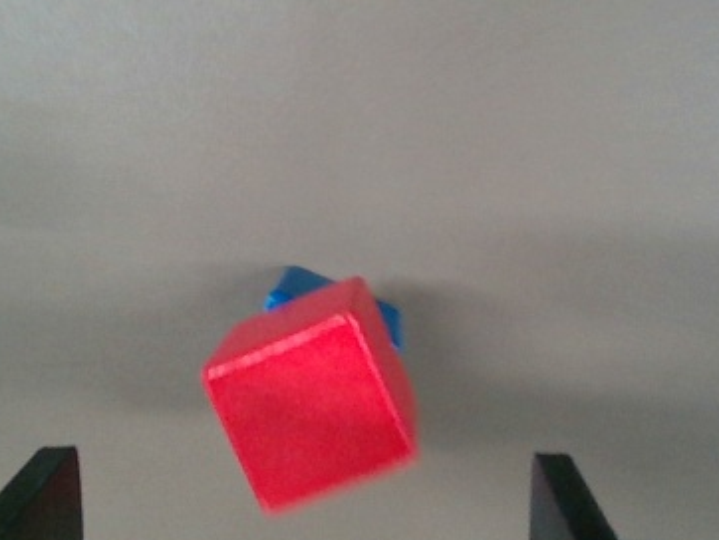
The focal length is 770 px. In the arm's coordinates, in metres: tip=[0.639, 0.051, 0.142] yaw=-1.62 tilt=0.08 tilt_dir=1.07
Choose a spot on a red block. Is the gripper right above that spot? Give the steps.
Red block: at (312, 413)
Going straight down, the gripper lands at: (336, 392)
Offset right in the image ≈ -0.007 m
Offset up in the image ≈ -0.006 m
Image right, in the arm's axes = (cos(yaw), sin(yaw)) = (cos(-1.62), sin(-1.62)) = (-0.049, -0.999)
Image up, in the arm's axes = (-sin(yaw), cos(yaw)) = (0.999, -0.049)
Move = offset right · image right + offset up · image up = -0.007 · (-0.049, -0.999) + (-0.006) · (0.999, -0.049) = (-0.006, 0.007) m
Target = tip + move = (0.639, 0.051) + (-0.006, 0.007) = (0.633, 0.058) m
Distance to move = √((-0.006)² + 0.007²) = 0.009 m
Lined up (within 0.02 m)? 0.009 < 0.02, so yes
